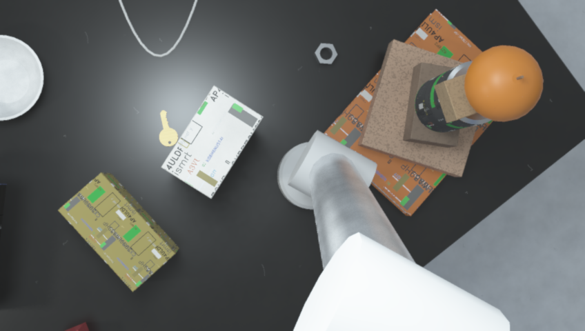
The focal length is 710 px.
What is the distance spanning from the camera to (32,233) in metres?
0.890

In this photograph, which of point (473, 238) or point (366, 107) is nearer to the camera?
point (366, 107)

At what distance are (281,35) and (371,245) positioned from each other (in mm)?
671

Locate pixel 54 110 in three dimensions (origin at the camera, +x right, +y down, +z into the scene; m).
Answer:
(-0.299, -0.069, 0.896)

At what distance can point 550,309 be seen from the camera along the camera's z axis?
1.582m

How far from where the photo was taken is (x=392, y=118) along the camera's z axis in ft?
2.909

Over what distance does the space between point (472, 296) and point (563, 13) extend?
146.1 centimetres

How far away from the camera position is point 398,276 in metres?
0.281

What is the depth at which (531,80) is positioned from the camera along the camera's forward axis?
25.11 inches

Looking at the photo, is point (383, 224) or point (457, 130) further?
point (457, 130)

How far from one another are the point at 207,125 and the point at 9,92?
0.304 metres

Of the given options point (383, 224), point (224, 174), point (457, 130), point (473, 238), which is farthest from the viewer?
point (473, 238)

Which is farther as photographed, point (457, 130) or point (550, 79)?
point (550, 79)

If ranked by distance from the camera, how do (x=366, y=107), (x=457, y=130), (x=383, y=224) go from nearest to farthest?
(x=383, y=224)
(x=457, y=130)
(x=366, y=107)

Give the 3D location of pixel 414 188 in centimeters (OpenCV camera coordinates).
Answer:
(15.6, 3.0, 91.5)

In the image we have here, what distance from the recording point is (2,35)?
0.858 meters

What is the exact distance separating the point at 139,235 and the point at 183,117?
0.561 feet

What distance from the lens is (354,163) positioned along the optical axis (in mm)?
716

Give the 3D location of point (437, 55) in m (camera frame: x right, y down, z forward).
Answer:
(0.182, -0.138, 0.895)

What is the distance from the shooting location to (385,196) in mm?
935

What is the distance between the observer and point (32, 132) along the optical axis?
0.893 meters

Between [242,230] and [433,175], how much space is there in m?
0.256

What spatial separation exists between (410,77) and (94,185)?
1.326ft
